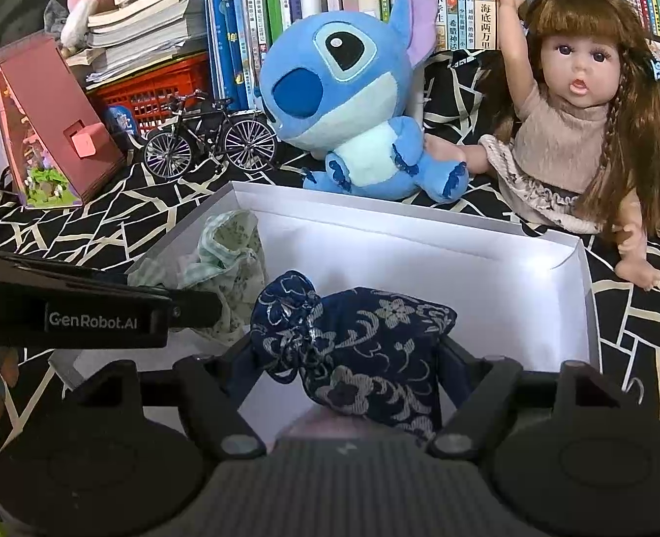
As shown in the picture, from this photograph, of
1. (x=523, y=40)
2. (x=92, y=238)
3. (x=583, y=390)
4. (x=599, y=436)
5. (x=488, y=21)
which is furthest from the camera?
(x=92, y=238)

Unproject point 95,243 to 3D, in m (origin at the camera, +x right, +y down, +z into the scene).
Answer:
(-0.252, -0.023, 0.335)

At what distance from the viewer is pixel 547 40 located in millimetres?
202

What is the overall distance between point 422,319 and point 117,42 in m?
0.513

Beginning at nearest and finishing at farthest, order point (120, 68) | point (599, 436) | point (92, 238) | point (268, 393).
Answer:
point (599, 436) → point (268, 393) → point (92, 238) → point (120, 68)

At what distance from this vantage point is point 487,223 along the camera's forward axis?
246 millimetres

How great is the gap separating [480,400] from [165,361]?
0.207 m

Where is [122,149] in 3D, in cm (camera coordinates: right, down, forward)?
(-32.0, -17.7, 47.5)

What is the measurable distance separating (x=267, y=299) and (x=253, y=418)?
0.243ft

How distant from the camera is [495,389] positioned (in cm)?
8.2

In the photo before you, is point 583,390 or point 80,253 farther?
point 80,253

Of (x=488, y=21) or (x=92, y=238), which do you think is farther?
(x=92, y=238)

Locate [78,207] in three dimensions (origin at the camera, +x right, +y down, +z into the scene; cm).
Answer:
(-34.9, -7.9, 41.6)

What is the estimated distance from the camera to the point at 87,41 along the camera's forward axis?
1.216 feet

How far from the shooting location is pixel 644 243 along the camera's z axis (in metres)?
0.219

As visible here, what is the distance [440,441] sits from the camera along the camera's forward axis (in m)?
0.064

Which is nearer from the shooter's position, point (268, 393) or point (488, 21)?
point (268, 393)

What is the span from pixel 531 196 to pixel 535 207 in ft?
0.052

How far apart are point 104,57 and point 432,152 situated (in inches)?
18.67

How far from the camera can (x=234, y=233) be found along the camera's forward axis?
18.8 cm

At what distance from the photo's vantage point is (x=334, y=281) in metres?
0.258

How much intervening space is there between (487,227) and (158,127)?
0.423m

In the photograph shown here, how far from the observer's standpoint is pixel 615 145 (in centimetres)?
21.5
